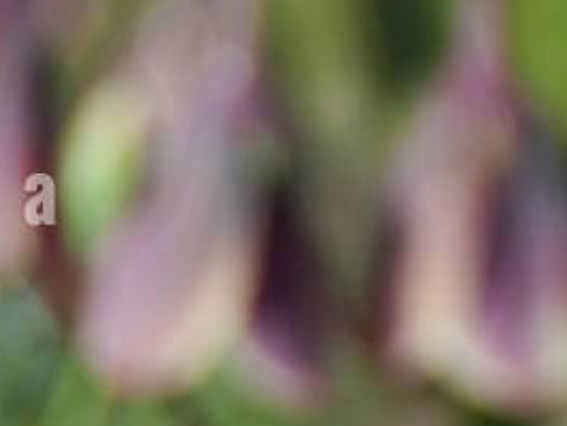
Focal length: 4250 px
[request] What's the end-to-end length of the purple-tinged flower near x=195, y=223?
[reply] Roughly 0.018 meters
